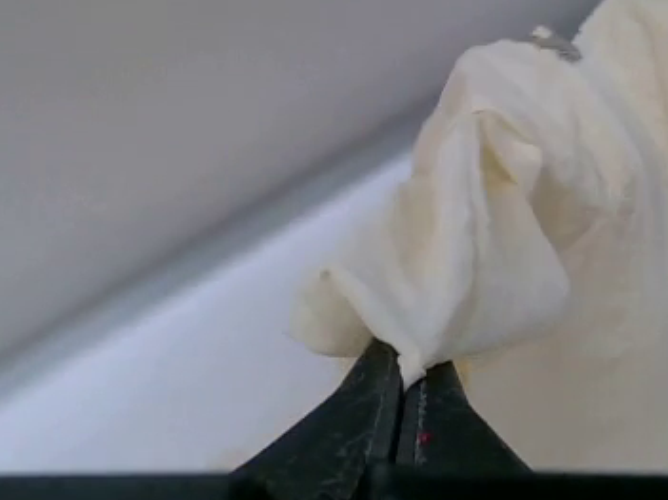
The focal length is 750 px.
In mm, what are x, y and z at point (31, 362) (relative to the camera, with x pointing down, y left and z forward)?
(97, 257, 680)

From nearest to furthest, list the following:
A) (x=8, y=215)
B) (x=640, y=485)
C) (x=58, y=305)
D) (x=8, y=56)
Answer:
(x=640, y=485)
(x=8, y=56)
(x=8, y=215)
(x=58, y=305)

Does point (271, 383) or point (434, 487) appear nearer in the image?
point (434, 487)

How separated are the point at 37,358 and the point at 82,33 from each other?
0.973 feet

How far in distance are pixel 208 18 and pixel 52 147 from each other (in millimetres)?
146

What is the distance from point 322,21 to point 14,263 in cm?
31.0

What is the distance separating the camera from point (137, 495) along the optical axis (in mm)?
35

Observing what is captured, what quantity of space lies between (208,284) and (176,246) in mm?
45

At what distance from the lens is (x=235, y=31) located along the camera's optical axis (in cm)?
58.9

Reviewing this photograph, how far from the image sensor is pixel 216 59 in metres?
0.598

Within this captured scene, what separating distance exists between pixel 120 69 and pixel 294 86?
5.96 inches

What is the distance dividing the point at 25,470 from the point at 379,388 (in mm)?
577

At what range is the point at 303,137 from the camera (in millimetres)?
704

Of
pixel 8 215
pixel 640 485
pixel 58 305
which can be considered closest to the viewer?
pixel 640 485

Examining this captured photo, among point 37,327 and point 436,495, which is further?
point 37,327

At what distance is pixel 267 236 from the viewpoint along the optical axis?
72.2cm

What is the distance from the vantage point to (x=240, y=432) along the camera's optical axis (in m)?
0.598

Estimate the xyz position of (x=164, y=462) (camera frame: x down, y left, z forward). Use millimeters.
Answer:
(165, 128, 593)

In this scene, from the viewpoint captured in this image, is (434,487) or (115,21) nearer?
(434,487)

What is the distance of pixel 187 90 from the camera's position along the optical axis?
60.1 centimetres

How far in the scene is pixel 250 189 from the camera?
27.81 inches

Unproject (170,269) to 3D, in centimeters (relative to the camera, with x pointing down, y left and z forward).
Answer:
(1.8, 14.7, 71.0)

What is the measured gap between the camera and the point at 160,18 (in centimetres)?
55.1
